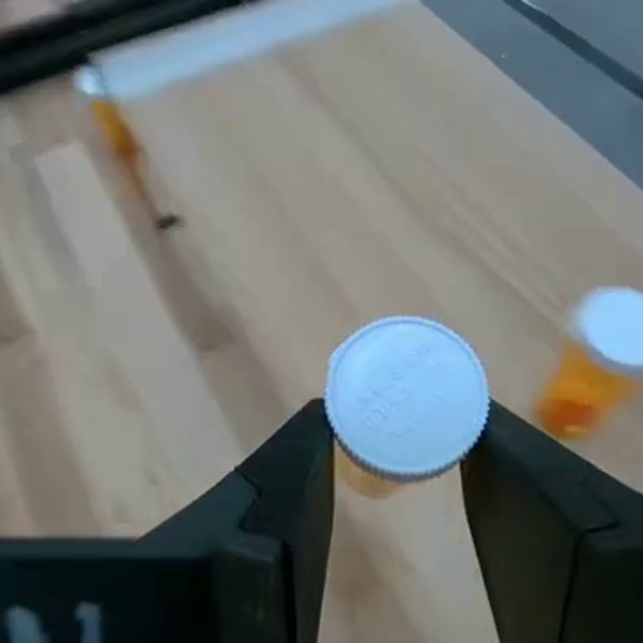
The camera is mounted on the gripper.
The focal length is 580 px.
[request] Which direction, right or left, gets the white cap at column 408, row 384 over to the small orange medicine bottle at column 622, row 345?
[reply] right
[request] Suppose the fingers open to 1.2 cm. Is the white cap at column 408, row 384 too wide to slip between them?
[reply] yes
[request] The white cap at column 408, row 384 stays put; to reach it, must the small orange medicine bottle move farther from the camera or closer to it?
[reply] closer
